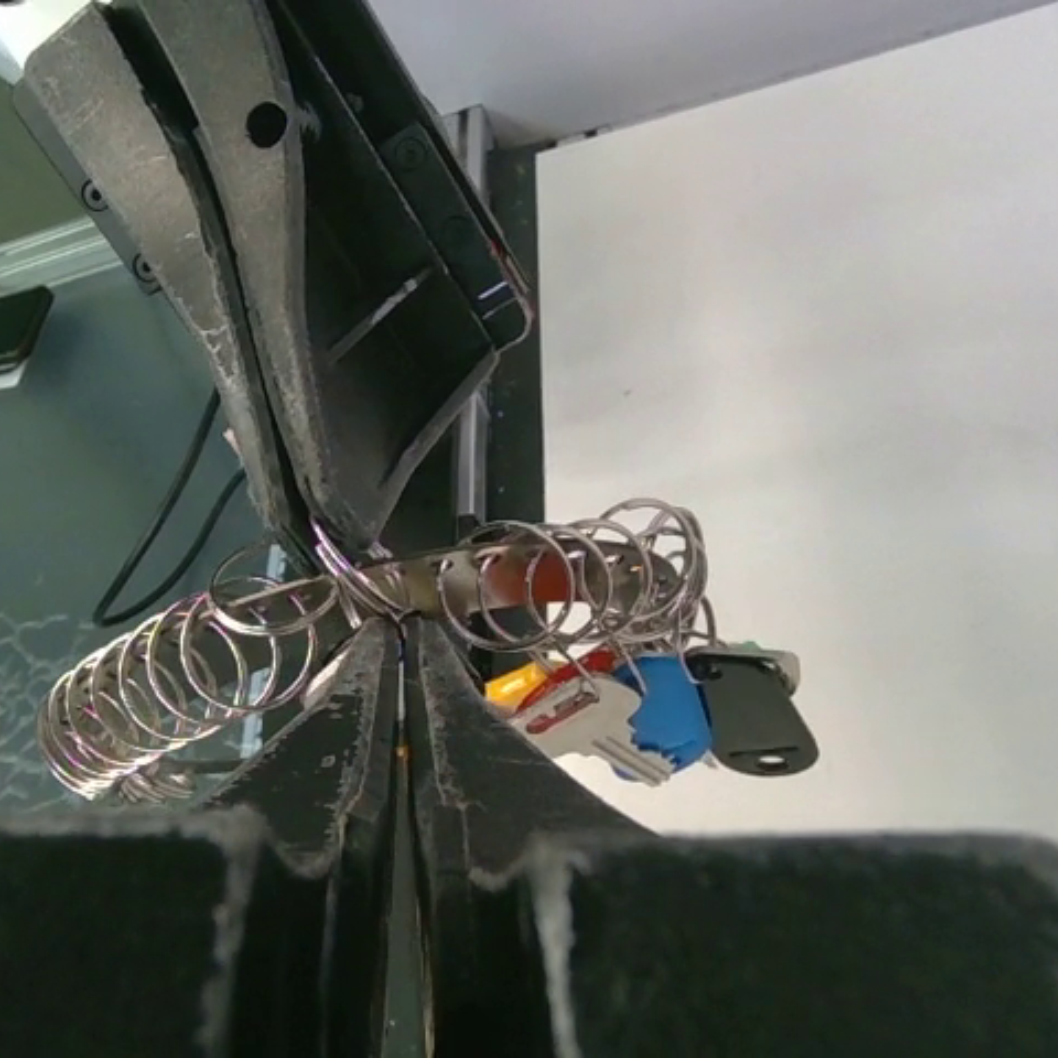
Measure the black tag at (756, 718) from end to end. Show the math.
True size ~ 2.5 cm
Opposite edges: (739, 660), (774, 776)
Size in pixels = sqrt((774 - 739)**2 + (776 - 660)**2) = 121 px
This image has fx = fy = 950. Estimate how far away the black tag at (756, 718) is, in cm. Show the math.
Distance from the camera = focal length * true size / size in pixels = 950 * 2.5 / 121 = 19.6 cm
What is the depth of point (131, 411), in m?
0.696
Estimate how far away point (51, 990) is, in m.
0.030
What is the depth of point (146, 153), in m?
0.178
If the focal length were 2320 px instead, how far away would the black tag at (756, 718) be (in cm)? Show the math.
Distance from the camera = focal length * true size / size in pixels = 2320 * 2.5 / 121 = 47.9 cm
